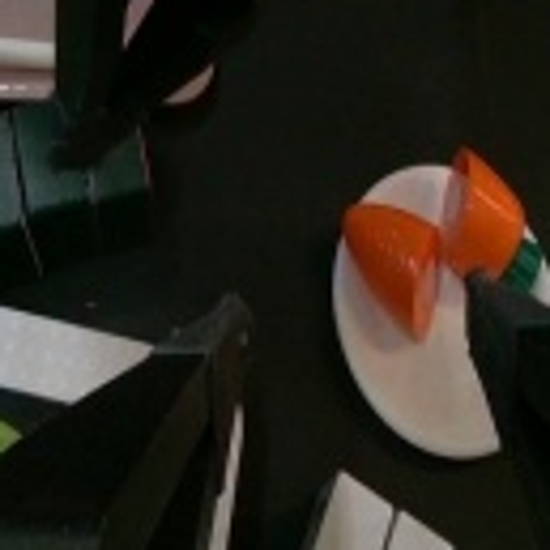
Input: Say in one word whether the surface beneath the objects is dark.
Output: Yes
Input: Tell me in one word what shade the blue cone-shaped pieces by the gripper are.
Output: Orange
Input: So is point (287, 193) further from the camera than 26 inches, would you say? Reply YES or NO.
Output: NO
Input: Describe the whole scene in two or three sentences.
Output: A robot gripper's dark fingers reach over a black surface toward a white plate holding a toy carrot that looks cut into pieces. A dark green object with lines across it sits at the left, with something pale pink above it. Other white items are partly visible along the bottom and left edges.
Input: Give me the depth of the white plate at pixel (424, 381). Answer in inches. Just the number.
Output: 11.5
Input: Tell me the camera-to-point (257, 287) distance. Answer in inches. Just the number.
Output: 11.8
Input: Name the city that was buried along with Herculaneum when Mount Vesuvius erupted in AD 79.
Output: Pompeii was buried along with Herculaneum in that eruption.
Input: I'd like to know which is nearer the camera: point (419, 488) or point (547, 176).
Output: point (419, 488)
